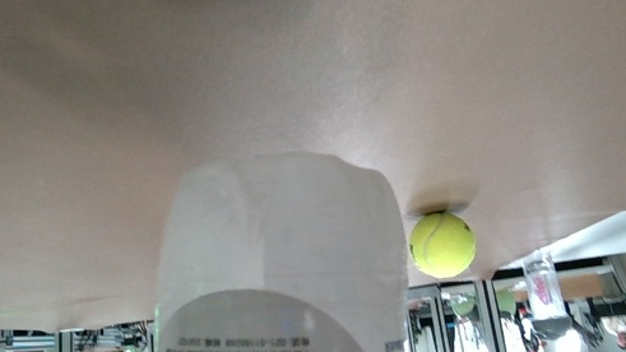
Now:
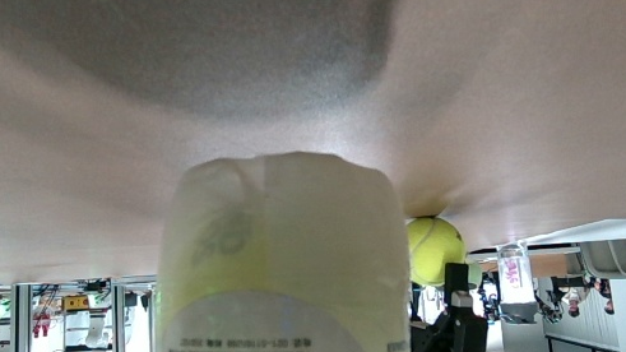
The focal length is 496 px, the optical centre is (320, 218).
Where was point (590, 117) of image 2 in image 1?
[536, 65]
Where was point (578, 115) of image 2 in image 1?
[523, 62]
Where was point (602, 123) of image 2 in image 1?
[549, 71]
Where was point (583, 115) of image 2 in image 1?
[528, 62]
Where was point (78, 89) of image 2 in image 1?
[124, 54]
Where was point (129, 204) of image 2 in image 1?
[163, 198]
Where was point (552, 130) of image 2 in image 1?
[509, 83]
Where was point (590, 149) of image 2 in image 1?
[554, 107]
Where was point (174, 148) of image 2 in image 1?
[197, 120]
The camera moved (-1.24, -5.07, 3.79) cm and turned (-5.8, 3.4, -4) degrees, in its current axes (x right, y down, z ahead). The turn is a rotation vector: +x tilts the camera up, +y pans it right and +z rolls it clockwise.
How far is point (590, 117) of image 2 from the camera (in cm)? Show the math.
Same point in image 1: (536, 65)
Lens distortion: small
With the camera's turn undone = (536, 65) rotated by (5.8, -3.4, 4) degrees = (521, 28)
Parallax in y = 28 - 117 = -89 px
Pixels from centre = 28 - 218 = -190 px
Depth = (focal length * move down - pixels from centre * move ahead) / parallax = (496 * (-5.07) - (-190) * 3.79) / (-89) = (-2514.72 - (-720.1)) / (-89) = -1794.62 / (-89) = 20.2 cm
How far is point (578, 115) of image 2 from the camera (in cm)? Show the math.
Same point in image 1: (523, 62)
Lens distortion: small
With the camera's turn undone = (523, 62) rotated by (5.8, -3.4, 4) degrees = (508, 23)
Parallax in y = 23 - 115 = -92 px
Pixels from centre = 23 - 218 = -195 px
Depth = (focal length * move down - pixels from centre * move ahead) / parallax = (496 * (-5.07) - (-195) * 3.79) / (-92) = (-2514.72 - (-739.05)) / (-92) = -1775.67 / (-92) = 19.3 cm
